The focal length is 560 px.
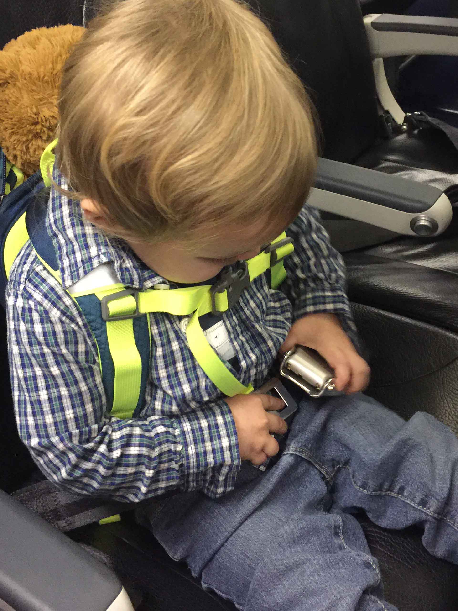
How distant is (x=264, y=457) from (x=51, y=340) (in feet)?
0.97

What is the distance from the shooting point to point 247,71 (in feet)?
1.51

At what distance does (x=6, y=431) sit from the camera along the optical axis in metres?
0.72

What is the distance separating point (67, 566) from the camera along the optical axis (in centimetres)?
44

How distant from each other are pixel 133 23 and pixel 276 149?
162mm

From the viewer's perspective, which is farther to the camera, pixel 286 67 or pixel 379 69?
pixel 379 69

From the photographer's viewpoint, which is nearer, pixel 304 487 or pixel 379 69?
pixel 304 487

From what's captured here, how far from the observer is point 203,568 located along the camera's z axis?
66 cm

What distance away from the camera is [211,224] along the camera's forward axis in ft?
1.61

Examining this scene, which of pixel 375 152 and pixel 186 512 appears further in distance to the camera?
pixel 375 152

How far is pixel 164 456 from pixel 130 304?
0.18 meters

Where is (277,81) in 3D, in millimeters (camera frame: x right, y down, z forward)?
(41, -190, 476)

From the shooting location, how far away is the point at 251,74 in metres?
0.46

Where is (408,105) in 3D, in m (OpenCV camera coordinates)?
(0.53, -0.59, 1.67)

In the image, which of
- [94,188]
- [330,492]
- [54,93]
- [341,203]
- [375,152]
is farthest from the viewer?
[375,152]

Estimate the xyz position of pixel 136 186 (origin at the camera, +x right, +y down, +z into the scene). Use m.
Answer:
(-0.08, -0.10, 0.47)

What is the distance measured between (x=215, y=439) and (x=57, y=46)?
0.47 meters

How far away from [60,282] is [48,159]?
14 cm

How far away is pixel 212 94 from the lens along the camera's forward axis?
1.46 feet

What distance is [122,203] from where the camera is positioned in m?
0.49

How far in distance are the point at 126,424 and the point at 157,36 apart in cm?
39

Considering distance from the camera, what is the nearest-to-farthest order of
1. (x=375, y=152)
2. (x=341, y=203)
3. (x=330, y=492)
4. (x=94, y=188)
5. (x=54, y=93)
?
(x=94, y=188) < (x=54, y=93) < (x=330, y=492) < (x=341, y=203) < (x=375, y=152)

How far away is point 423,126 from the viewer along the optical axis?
130cm
